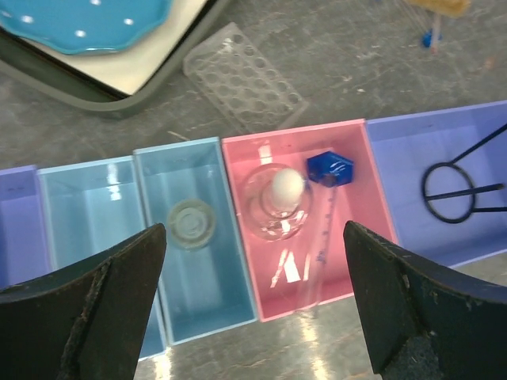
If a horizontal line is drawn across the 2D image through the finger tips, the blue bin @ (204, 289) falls below it.
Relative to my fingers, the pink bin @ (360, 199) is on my right.
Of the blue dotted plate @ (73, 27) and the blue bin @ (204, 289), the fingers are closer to the blue bin.
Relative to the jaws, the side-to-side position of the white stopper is 26 mm right.
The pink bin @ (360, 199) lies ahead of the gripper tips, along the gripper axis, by 135 mm.
